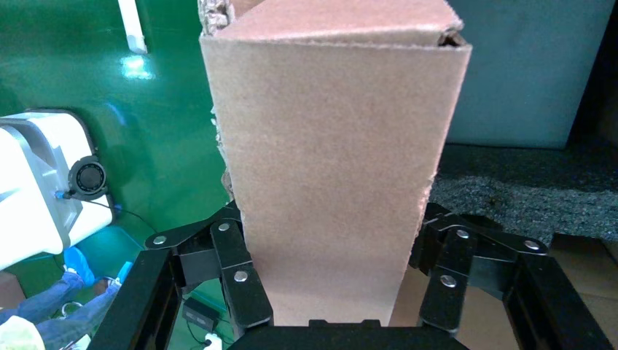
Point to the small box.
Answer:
(336, 168)

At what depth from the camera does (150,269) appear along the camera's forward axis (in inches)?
3.90
